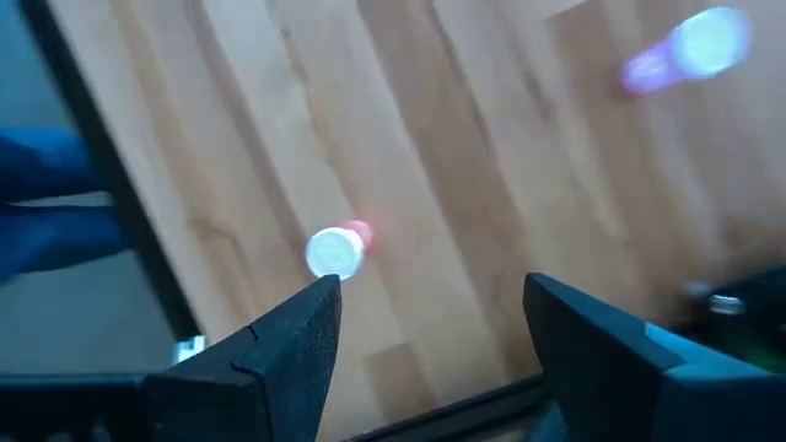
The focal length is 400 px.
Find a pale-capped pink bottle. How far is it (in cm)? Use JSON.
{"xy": [334, 251], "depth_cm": 19.5}
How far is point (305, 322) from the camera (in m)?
0.076
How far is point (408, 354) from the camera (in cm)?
26.5
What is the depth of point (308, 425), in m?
0.080
